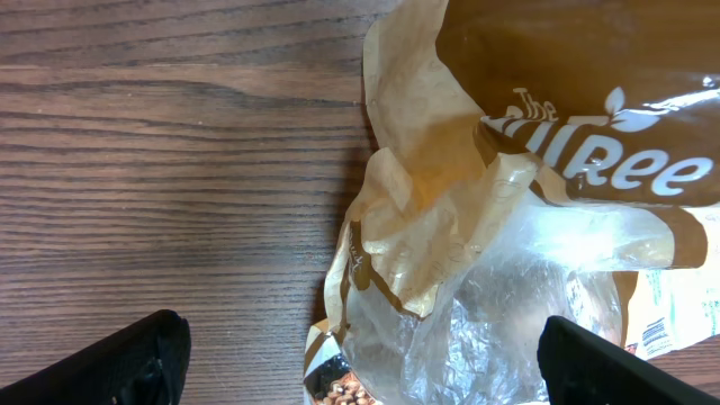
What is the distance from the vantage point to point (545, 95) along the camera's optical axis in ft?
0.22

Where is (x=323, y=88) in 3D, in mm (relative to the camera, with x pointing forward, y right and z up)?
(135, -14, 42)

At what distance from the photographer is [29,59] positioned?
0.412 ft

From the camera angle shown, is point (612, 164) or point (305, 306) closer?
point (612, 164)

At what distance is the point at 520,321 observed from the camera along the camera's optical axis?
0.384 ft

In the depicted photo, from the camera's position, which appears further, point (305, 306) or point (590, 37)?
point (305, 306)

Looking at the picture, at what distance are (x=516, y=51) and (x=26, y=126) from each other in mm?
166

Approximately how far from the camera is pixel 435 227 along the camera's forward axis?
0.307 feet

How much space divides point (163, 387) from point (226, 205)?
0.249 ft

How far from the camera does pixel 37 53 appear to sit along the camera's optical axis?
0.12m

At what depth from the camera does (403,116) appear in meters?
0.12

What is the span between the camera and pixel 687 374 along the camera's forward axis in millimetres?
198

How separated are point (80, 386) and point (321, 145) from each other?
0.10 m

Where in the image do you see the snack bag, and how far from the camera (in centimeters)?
(473, 203), 8.5 centimeters

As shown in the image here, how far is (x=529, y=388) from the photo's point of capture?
118 mm

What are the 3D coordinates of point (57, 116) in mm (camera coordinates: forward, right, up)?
(133, -111, 32)

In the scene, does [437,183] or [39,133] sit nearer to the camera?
[437,183]

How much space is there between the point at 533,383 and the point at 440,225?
0.07 m
